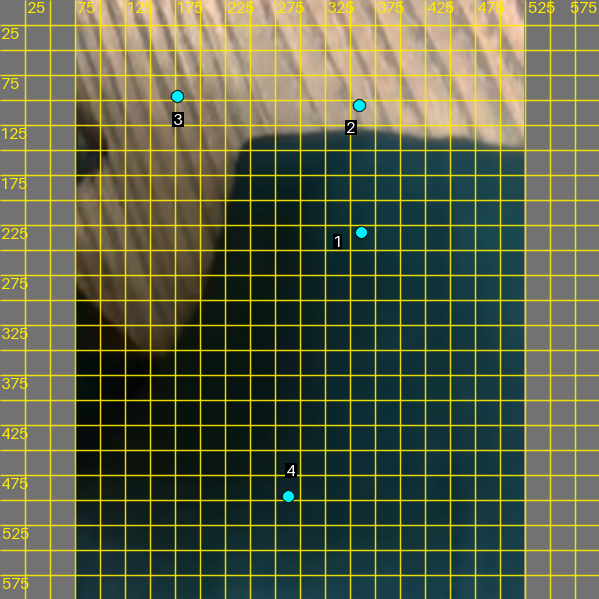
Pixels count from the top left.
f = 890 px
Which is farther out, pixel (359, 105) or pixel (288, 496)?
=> pixel (359, 105)
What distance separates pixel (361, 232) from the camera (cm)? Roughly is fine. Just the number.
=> 15
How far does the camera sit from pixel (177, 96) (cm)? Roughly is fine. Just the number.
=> 16
